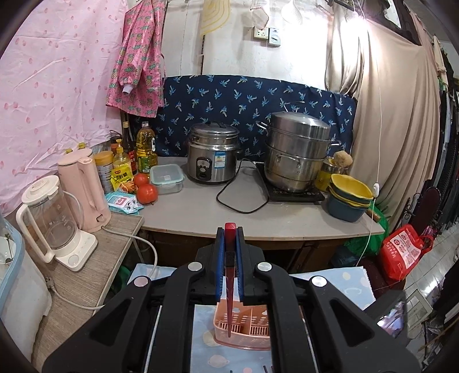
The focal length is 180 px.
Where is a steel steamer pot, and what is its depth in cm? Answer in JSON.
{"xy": [298, 143], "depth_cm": 63.8}
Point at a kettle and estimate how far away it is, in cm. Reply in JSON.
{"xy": [83, 184], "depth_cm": 37.2}
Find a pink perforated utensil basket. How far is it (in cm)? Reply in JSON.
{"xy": [249, 329], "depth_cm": 28.0}
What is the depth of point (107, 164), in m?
0.64
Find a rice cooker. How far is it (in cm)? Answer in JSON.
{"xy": [214, 147], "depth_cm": 74.7}
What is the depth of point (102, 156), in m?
0.62
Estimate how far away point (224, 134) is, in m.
0.74
